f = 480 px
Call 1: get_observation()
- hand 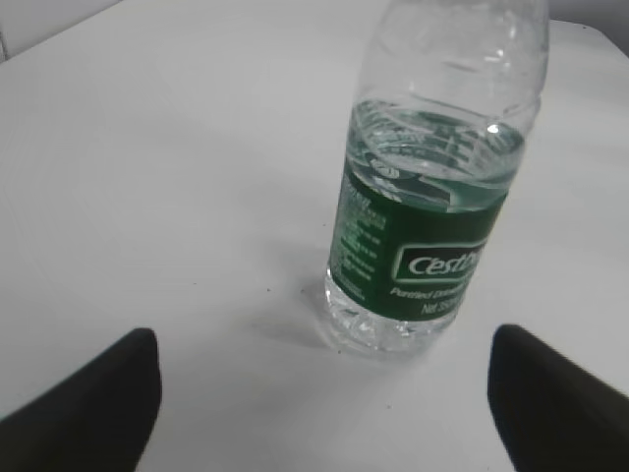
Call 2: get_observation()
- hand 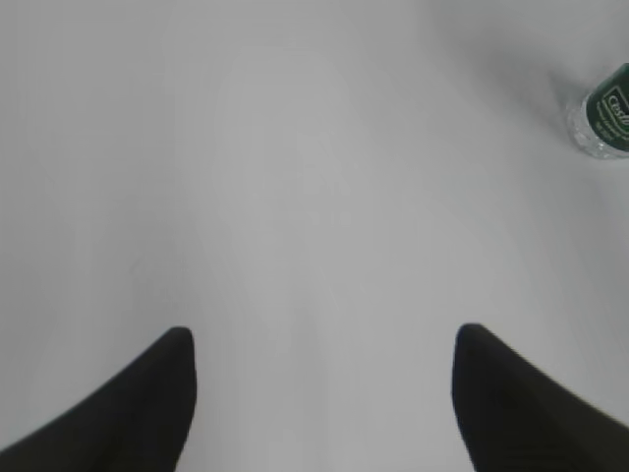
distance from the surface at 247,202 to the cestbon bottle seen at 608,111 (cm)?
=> 26.9
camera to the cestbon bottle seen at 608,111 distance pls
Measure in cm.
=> 35.2
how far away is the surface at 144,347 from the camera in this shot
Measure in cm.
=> 32.7
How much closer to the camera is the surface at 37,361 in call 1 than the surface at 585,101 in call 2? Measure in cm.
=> 18.9
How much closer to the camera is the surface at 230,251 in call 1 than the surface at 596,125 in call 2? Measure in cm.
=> 12.4
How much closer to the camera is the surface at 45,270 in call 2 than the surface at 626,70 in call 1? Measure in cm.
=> 21.0
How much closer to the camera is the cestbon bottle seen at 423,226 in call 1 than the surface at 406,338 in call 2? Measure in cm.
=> 17.9
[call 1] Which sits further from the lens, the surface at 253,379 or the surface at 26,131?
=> surface at 26,131
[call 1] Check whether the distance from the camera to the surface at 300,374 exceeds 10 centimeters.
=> Yes
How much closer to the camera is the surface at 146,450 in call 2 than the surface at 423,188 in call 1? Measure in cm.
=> 6.4
